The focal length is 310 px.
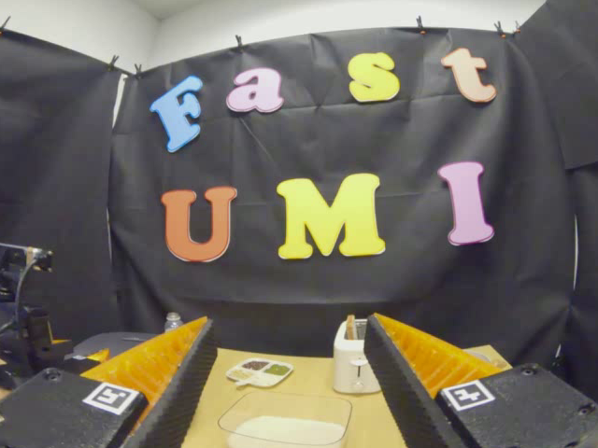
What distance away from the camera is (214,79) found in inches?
43.42

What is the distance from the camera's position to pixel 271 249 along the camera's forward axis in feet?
3.316

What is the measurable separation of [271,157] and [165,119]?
0.519m

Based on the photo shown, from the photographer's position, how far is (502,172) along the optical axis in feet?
2.744

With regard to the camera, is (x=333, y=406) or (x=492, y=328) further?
(x=492, y=328)

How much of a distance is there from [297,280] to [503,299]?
71.4 centimetres

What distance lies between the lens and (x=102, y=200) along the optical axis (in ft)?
3.470

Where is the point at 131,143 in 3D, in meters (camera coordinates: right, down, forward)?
(-0.739, -0.396, 1.123)

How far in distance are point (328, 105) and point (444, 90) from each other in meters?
0.455

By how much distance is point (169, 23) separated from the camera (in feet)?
5.453

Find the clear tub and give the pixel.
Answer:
(286,430)

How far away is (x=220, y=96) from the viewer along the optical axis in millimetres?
1093

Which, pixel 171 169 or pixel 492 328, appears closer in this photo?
pixel 492 328

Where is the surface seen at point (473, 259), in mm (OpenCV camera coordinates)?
(563, 136, 844)

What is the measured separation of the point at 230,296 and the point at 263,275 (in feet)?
0.471

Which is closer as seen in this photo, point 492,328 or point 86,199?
point 492,328

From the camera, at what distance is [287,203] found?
102.3cm

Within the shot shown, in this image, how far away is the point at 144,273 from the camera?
102.3 centimetres
